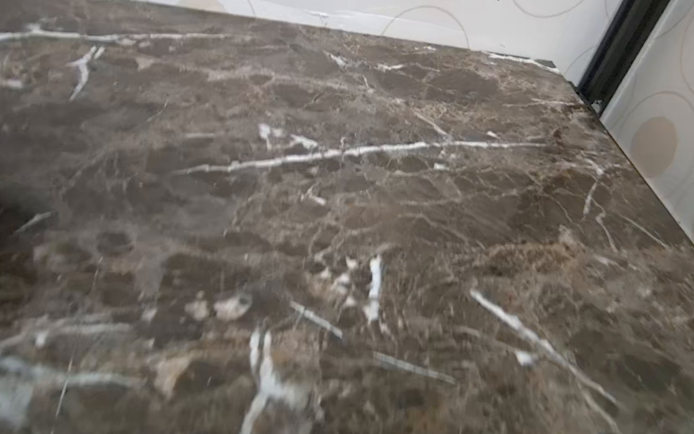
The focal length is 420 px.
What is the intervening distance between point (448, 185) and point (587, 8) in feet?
0.96

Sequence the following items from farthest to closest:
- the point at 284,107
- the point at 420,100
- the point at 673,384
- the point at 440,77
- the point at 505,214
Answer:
the point at 440,77 > the point at 420,100 > the point at 284,107 > the point at 505,214 > the point at 673,384

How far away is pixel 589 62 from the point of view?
1.490ft

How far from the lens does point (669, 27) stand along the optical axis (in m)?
0.38

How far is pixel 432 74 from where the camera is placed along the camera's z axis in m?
0.39

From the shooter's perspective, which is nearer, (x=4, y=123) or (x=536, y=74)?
(x=4, y=123)

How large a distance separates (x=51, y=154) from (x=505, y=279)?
27.0cm

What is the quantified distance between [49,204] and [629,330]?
0.32 meters

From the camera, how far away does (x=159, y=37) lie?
1.201 feet

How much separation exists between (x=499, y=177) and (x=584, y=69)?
267 mm

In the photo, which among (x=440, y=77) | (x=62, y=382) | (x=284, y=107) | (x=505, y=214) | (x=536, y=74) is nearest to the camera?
(x=62, y=382)

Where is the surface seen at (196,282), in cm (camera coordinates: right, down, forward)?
(-7.1, 3.0, 20.9)

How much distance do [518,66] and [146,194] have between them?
37.6 centimetres

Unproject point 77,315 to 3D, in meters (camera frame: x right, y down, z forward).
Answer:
(-0.115, 0.040, 0.193)

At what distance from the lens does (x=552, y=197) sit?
287mm

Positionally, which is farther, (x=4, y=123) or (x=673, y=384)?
(x=4, y=123)

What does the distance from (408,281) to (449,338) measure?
0.119 feet

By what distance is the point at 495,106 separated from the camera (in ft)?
1.20

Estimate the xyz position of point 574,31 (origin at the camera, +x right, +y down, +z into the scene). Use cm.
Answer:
(24.9, -18.8, 43.3)

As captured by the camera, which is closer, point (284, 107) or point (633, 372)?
point (633, 372)

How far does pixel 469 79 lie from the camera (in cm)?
39.2

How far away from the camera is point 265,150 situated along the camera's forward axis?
11.16 inches

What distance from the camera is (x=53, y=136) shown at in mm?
268
